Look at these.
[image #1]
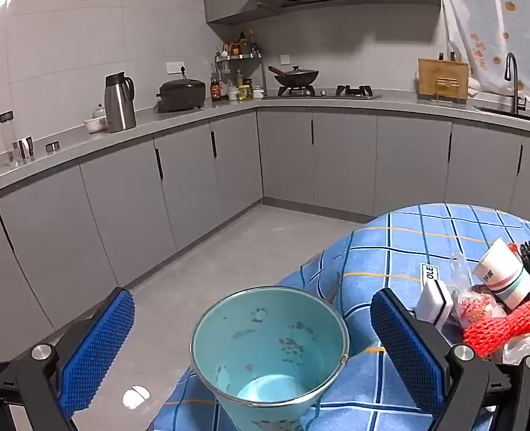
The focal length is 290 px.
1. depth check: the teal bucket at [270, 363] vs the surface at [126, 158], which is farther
surface at [126, 158]
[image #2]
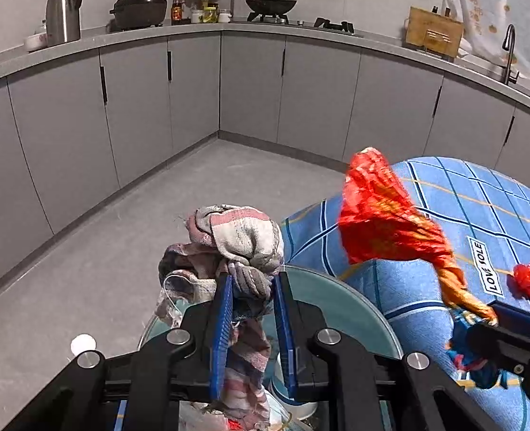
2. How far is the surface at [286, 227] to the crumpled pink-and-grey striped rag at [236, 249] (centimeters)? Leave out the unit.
38
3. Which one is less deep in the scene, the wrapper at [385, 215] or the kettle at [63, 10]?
wrapper
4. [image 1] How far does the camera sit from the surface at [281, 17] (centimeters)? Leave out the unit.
204
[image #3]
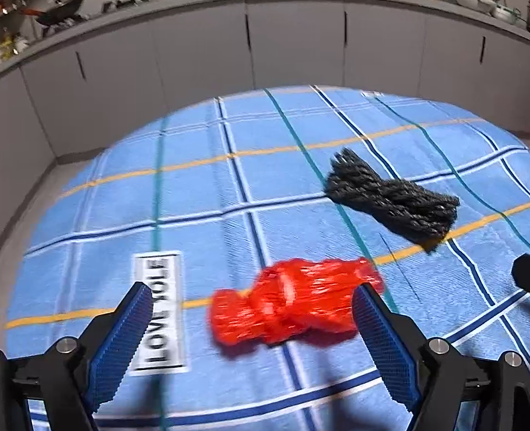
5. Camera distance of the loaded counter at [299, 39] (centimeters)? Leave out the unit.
112
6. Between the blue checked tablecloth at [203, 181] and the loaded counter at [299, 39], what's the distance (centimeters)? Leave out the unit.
115
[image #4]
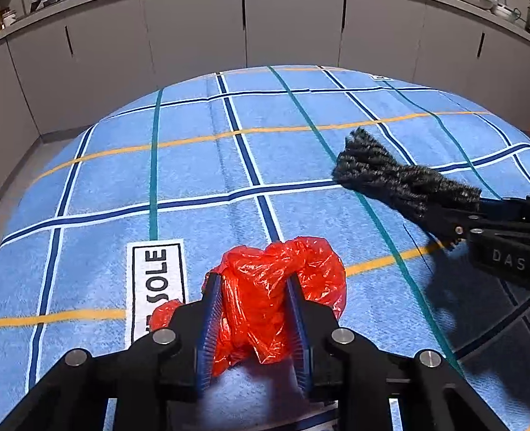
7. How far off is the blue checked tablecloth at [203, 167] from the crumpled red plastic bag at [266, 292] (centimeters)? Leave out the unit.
15
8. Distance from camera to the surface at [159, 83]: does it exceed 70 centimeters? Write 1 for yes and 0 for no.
1
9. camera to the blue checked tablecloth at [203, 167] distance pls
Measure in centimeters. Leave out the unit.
24
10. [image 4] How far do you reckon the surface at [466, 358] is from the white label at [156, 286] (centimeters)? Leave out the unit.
20
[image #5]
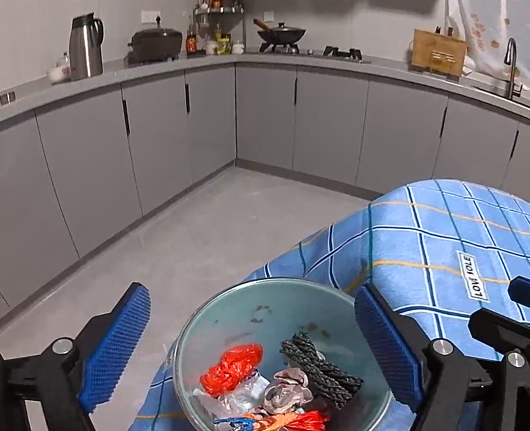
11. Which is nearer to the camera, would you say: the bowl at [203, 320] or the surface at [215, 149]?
bowl at [203, 320]
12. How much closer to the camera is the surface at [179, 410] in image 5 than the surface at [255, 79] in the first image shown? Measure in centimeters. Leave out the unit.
205
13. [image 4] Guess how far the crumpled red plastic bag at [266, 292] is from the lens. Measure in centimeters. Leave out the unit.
11
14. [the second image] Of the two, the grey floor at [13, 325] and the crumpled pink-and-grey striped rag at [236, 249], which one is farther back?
grey floor
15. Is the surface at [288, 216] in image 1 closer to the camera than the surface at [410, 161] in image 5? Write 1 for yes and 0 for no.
0
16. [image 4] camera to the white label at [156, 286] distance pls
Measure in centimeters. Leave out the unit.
16
